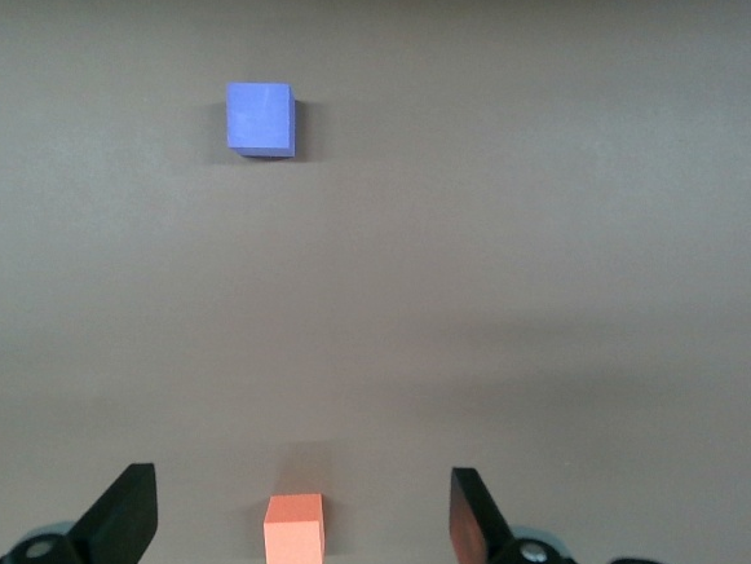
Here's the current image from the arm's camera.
Starting a slow upward pan at the bottom of the picture, which would a viewer see before the other: the blue block near (261, 108) or the orange block near (292, 525)?

the orange block

If a banner gradually covered the image from the bottom up, which of the orange block near (292, 525) or the blue block near (261, 108) would be hidden first?

the orange block

For a narrow frame that holds only half the photo, right or left, which half should go in so the blue block near (261, 108) is included?

left

